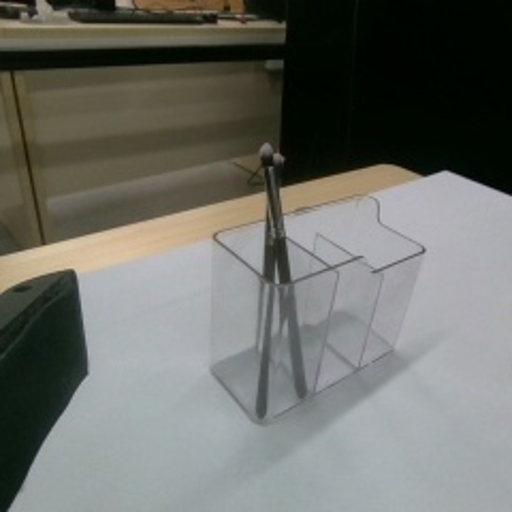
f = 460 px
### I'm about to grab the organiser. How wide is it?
approximately 135 millimetres

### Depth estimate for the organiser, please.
approximately 248 millimetres

